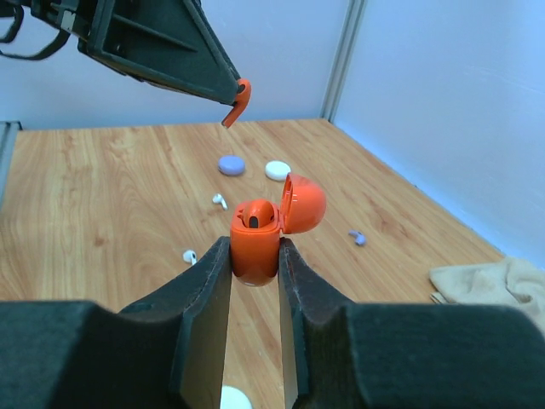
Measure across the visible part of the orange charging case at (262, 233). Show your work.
Physical size ~ 4.7 cm
Opposite edges: (233, 269), (307, 179)
Size in pixels = sqrt((307 - 233)**2 + (269 - 179)**2) = 117 px
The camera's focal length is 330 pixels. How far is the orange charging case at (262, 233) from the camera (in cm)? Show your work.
Distance from the camera = focal length * physical size / size in pixels = 330 * 4.7 / 117 = 13.3 cm
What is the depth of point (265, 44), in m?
0.760
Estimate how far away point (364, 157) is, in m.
0.765
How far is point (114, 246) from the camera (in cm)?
42.7
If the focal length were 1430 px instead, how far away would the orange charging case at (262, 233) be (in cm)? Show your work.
Distance from the camera = focal length * physical size / size in pixels = 1430 * 4.7 / 117 = 57.4 cm
